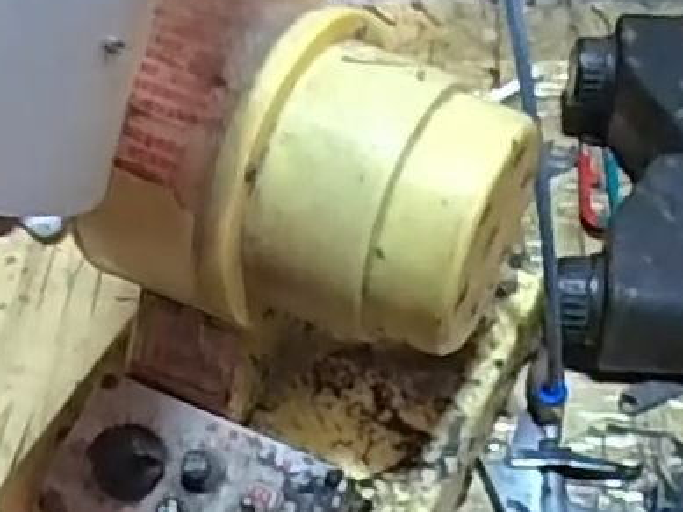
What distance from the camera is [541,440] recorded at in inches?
19.28

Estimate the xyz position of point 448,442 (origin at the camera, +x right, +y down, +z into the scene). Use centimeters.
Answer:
(4.4, 7.8, 43.9)

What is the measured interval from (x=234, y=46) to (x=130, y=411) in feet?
0.538

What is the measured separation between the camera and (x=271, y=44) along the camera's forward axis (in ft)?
1.148

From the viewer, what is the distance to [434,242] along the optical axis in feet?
1.105

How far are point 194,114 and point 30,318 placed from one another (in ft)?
0.850

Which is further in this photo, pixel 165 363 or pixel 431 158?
pixel 165 363

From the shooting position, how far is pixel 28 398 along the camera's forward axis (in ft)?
1.728

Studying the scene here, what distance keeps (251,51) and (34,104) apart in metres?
0.132

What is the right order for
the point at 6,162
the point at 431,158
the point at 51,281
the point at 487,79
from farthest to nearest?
the point at 487,79 → the point at 51,281 → the point at 431,158 → the point at 6,162

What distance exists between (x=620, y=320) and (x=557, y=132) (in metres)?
0.181

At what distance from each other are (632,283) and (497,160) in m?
0.167

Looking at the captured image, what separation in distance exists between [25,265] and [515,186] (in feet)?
1.029

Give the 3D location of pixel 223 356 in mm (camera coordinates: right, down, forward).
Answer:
(-48, 41, 431)

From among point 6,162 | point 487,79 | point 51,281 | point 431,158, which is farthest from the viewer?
point 487,79

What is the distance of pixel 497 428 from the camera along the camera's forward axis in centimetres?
50.9

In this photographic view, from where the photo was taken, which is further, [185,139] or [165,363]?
[165,363]

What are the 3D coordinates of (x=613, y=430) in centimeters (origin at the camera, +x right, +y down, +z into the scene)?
(12.9, 8.3, 50.6)

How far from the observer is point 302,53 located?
0.352 meters

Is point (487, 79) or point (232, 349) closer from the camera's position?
point (232, 349)

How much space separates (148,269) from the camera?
0.380 meters

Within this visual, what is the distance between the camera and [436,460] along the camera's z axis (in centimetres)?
43.4

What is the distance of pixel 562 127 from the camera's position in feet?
2.097
